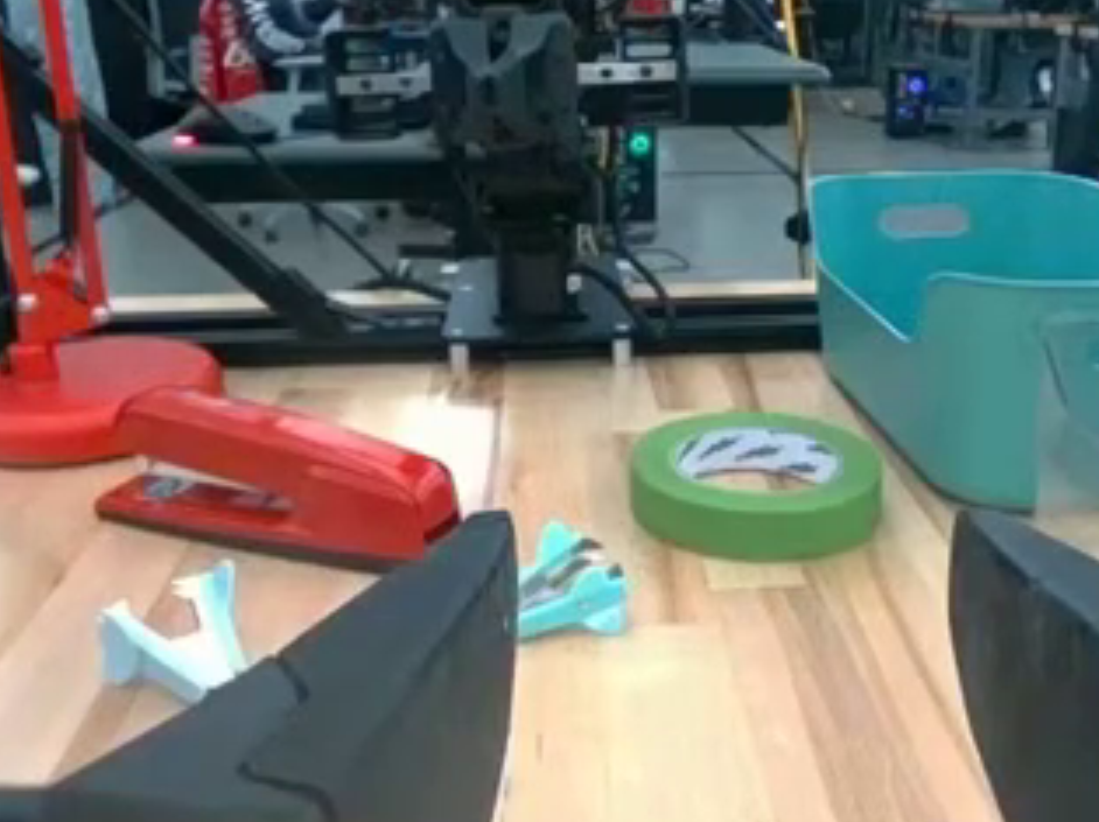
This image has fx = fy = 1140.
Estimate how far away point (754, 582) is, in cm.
48.2
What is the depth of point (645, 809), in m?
0.35
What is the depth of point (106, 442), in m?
0.60
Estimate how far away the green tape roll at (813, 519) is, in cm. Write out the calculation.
Actual span ≈ 11.4 cm
Edges: (631, 486), (880, 486)
Span in the image = 880 − 631 = 249 px
Depth = focal length × actual span / span in the image = 1140 × 11.4 / 249 = 52.2 cm
